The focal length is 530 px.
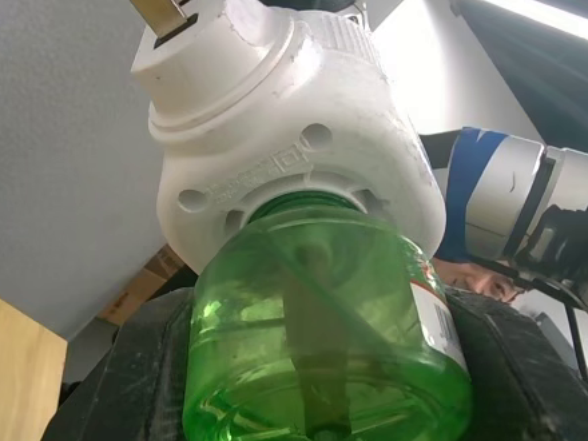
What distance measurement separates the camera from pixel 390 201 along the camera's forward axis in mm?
108

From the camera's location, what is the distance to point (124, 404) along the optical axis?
2.43 inches

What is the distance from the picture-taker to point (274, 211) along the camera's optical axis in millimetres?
101

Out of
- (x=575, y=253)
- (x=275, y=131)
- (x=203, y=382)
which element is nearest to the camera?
(x=203, y=382)

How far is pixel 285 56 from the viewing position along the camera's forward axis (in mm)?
98

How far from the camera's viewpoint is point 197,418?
7.1 cm

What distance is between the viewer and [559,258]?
25.4cm

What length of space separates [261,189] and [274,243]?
0.023 meters

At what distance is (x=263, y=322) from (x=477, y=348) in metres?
0.031

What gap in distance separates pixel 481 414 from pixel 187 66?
0.074 m

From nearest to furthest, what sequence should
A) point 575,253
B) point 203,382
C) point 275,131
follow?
point 203,382, point 275,131, point 575,253

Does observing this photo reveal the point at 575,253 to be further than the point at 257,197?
Yes

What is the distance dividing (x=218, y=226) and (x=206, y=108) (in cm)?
2.5

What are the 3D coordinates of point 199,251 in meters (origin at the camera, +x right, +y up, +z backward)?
(-0.021, -0.007, -0.114)

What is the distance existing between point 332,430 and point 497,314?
3.0cm

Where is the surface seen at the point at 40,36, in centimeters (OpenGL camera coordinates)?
(-30.4, 22.0, -62.8)

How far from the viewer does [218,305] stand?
0.080 meters

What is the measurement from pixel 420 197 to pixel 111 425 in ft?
0.242

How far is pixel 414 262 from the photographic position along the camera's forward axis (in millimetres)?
84

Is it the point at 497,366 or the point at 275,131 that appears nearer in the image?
the point at 497,366

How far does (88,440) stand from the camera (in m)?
0.058

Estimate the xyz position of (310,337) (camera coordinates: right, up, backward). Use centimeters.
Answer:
(0.2, -1.5, -7.0)
